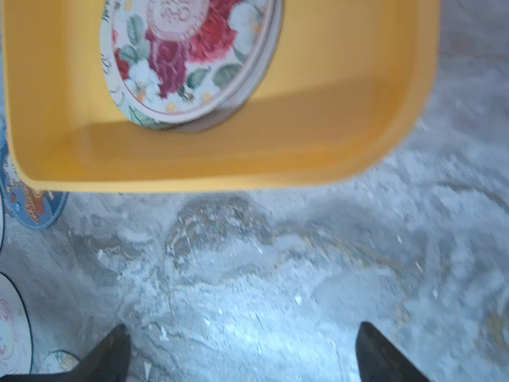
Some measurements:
With respect to the fingers, the blue coaster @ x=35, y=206 is located on the left.
Looking down the gripper's axis, the fingertips are behind the blue coaster by 270 millimetres.
